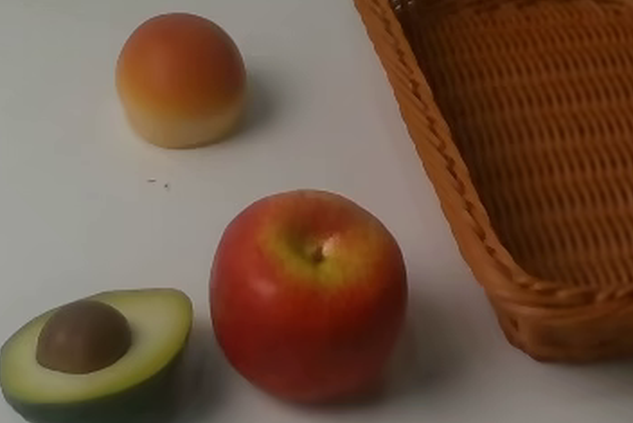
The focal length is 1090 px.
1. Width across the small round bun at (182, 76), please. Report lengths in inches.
Somewhere near 2.6 in.
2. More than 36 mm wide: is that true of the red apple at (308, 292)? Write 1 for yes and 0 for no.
1
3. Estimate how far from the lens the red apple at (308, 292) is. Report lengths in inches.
About 16.6 in.
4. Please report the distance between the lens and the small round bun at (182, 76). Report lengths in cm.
54.3 cm.
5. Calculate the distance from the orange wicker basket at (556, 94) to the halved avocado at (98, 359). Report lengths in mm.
Close to 299 mm.
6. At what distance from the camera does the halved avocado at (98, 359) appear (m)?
About 0.436 m from the camera.
